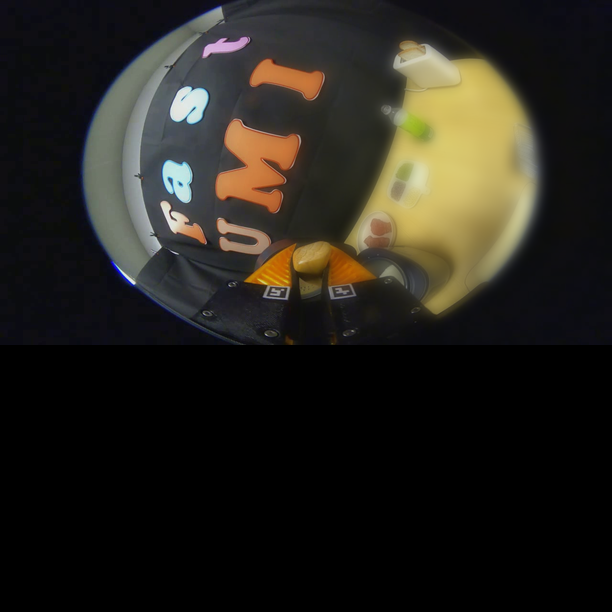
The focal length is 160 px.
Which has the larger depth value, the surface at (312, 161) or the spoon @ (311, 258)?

I'd go with the surface at (312, 161).

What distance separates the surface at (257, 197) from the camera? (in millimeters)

Roughly 650 mm from the viewpoint.

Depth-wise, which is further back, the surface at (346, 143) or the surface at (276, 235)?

The surface at (276, 235) is farther.

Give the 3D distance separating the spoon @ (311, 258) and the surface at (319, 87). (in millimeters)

Roughly 642 mm.

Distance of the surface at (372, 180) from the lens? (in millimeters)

681 mm or so.

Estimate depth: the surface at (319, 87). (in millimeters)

It's roughly 525 mm from the lens.

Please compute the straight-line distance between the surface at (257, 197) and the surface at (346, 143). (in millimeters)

It comes to 469 mm.

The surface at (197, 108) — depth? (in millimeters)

About 490 mm.

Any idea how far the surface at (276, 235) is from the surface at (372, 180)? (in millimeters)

578 mm

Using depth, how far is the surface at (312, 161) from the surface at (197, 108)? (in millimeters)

Looks like 604 mm.

